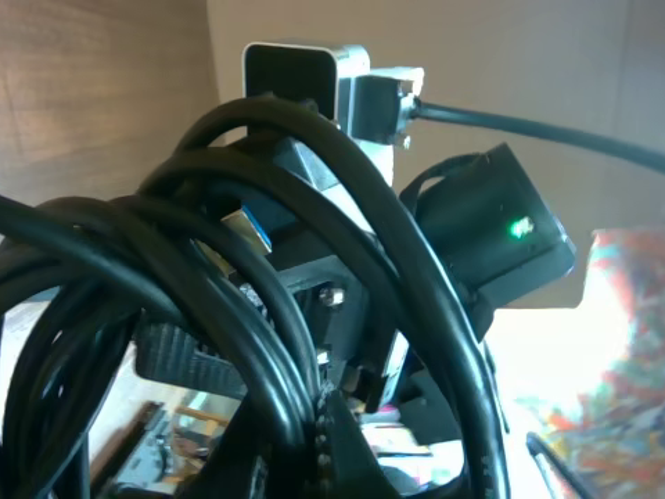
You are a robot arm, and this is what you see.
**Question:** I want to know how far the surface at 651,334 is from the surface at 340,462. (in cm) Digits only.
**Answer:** 307.5

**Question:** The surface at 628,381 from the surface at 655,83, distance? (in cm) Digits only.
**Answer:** 252.5

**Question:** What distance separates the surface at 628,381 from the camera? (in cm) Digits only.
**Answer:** 270.6

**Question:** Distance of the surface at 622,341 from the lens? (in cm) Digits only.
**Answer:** 261.2

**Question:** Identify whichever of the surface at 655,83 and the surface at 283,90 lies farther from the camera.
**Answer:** surface at 655,83

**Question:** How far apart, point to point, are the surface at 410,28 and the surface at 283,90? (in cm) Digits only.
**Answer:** 65.0

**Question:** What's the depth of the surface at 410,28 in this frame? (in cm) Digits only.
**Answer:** 73.3

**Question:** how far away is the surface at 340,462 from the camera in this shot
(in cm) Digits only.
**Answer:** 6.4

